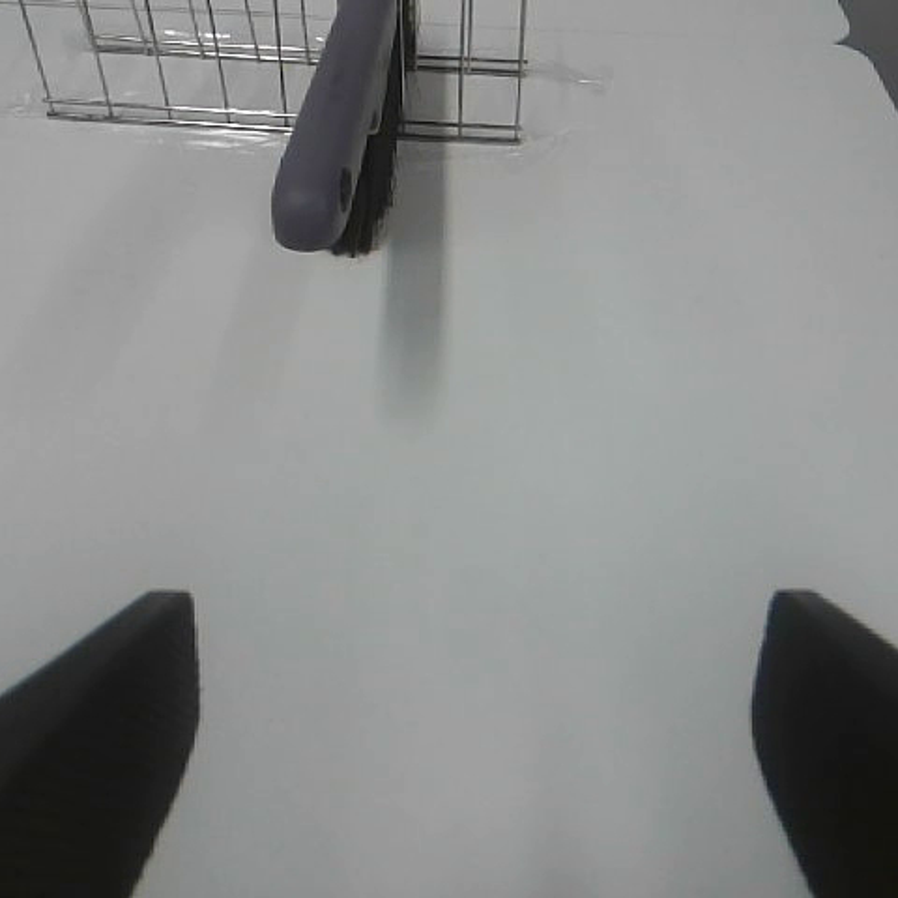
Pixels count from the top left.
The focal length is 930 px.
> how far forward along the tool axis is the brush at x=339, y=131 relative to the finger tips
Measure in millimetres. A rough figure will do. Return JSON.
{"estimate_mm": 292}
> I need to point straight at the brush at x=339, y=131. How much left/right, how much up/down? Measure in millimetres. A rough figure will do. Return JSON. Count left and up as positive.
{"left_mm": 50, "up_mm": 45}
